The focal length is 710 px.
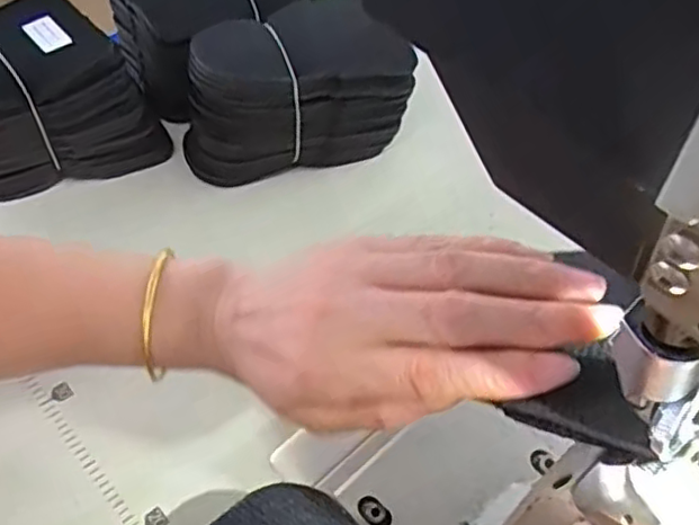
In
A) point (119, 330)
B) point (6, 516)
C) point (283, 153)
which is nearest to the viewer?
point (119, 330)

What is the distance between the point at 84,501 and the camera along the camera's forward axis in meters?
0.374

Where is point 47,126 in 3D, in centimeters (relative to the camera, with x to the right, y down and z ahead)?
(-20.2, -9.1, 46.6)

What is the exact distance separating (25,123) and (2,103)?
0.021 meters

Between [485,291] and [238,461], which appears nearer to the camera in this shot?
[485,291]

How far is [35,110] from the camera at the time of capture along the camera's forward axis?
1.482 feet

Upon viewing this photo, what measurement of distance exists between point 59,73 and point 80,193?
0.311 feet

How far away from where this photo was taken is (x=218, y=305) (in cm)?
30.0

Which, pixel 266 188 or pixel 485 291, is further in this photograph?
pixel 266 188

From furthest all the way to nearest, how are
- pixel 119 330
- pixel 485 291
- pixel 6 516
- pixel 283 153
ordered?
1. pixel 283 153
2. pixel 6 516
3. pixel 119 330
4. pixel 485 291

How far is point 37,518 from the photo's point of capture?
366mm

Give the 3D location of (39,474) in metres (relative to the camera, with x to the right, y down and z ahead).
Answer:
(-0.171, 0.118, 0.382)

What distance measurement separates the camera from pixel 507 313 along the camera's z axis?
0.770 feet

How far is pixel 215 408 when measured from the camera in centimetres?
41.1

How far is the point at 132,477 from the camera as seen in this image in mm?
382

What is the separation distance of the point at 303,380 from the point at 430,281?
5.7 centimetres

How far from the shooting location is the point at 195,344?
29.9 cm

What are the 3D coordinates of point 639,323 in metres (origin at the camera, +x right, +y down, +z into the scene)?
(0.074, 0.016, 0.188)

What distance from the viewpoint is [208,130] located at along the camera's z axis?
49.1 cm

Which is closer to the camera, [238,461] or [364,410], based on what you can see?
[364,410]

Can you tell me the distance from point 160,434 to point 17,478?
0.080 meters

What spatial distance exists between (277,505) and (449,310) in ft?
0.469

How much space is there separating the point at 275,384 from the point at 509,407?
0.290ft
